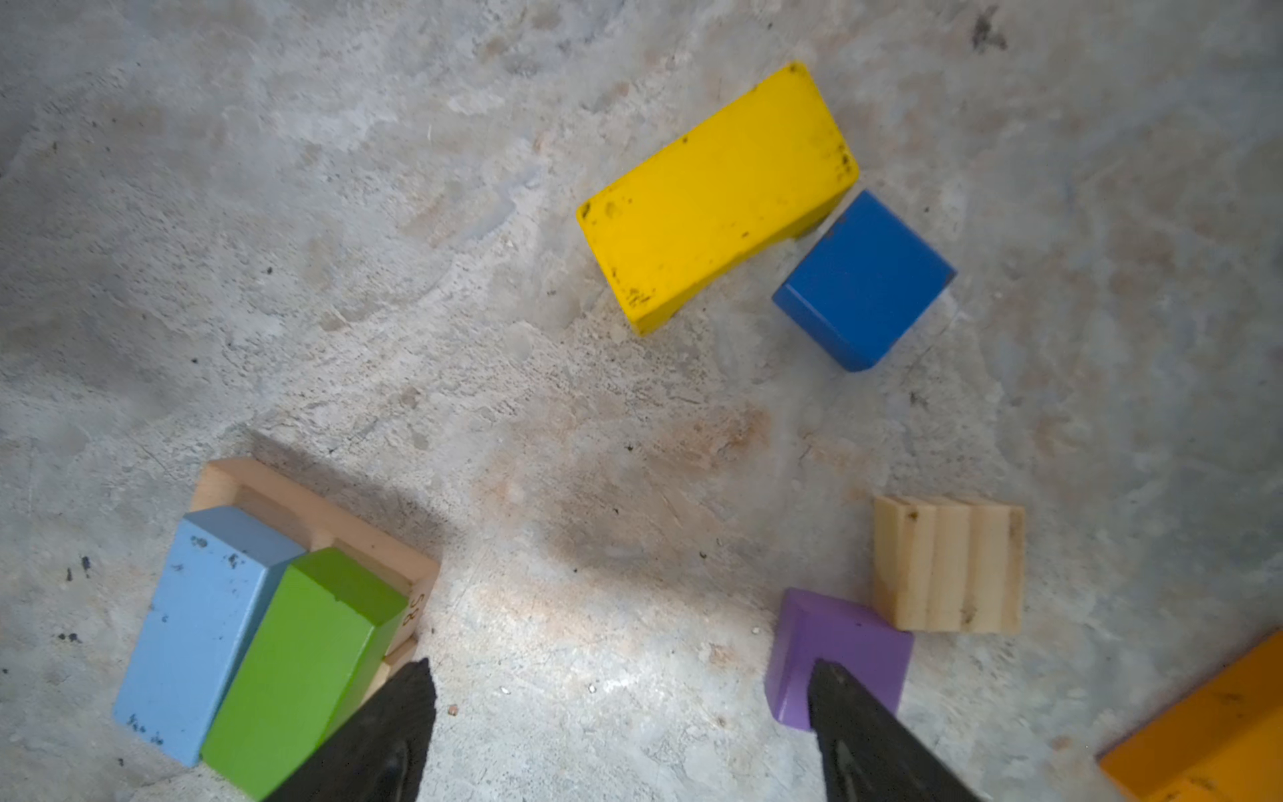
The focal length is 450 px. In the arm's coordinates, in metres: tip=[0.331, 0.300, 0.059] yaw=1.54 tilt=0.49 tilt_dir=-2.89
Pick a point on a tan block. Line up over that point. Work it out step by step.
Tan block: at (946, 544)
Spot straight below the gripper: (634, 611)
Error right in the picture ≈ 0.079 m
Error up in the picture ≈ 0.024 m
Picture right, in the arm's axes = (cos(yaw), sin(yaw)) = (cos(1.54), sin(1.54)) = (0.031, 1.000)
Picture up, in the arm's axes = (-sin(yaw), cos(yaw)) = (-1.000, 0.031)
Move = error right × picture right + error up × picture up = 0.079 × (0.031, 1.000) + 0.024 × (-1.000, 0.031) = (-0.022, 0.080) m
Target = tip + move = (0.331, 0.300) + (-0.022, 0.080) = (0.309, 0.380) m
Distance to move = √((-0.022)² + 0.080²) = 0.083 m
Already lined up (within 0.02 m)? 0.083 ≥ 0.02, so no
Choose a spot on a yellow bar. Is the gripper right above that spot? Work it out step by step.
Yellow bar: at (755, 176)
Spot straight below the gripper: (634, 611)
Error right in the picture ≈ 0.031 m
Error up in the picture ≈ 0.104 m
Picture right, in the arm's axes = (cos(yaw), sin(yaw)) = (cos(1.54), sin(1.54)) = (0.031, 1.000)
Picture up, in the arm's axes = (-sin(yaw), cos(yaw)) = (-1.000, 0.031)
Move = error right × picture right + error up × picture up = 0.031 × (0.031, 1.000) + 0.104 × (-1.000, 0.031) = (-0.103, 0.034) m
Target = tip + move = (0.331, 0.300) + (-0.103, 0.034) = (0.228, 0.334) m
Distance to move = √((-0.103)² + 0.034²) = 0.108 m
Lined up (within 0.02 m)? 0.108 ≥ 0.02, so no
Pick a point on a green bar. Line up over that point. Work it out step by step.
Green bar: at (331, 619)
Spot straight below the gripper: (634, 611)
Error right in the picture ≈ -0.077 m
Error up in the picture ≈ 0.006 m
Picture right, in the arm's axes = (cos(yaw), sin(yaw)) = (cos(1.54), sin(1.54)) = (0.031, 1.000)
Picture up, in the arm's axes = (-sin(yaw), cos(yaw)) = (-1.000, 0.031)
Move = error right × picture right + error up × picture up = -0.077 × (0.031, 1.000) + 0.006 × (-1.000, 0.031) = (-0.008, -0.077) m
Target = tip + move = (0.331, 0.300) + (-0.008, -0.077) = (0.323, 0.223) m
Distance to move = √((-0.008)² + (-0.077)²) = 0.077 m
Already lined up (within 0.02 m)? 0.077 ≥ 0.02, so no
